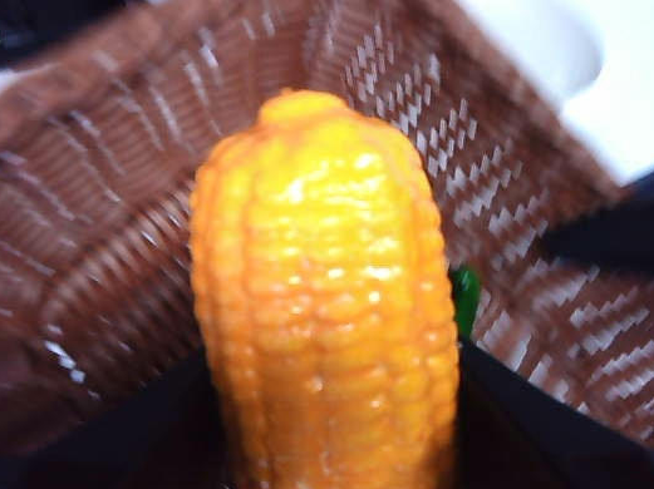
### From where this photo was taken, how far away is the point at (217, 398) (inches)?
4.3 inches

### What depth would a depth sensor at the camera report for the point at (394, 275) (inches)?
3.6 inches

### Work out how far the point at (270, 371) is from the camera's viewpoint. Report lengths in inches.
3.6 inches

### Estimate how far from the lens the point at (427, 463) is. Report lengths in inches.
3.8 inches

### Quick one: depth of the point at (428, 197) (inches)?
4.0 inches

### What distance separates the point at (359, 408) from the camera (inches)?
3.6 inches

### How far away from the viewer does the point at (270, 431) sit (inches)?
3.7 inches

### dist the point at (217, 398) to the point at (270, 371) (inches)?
0.9 inches

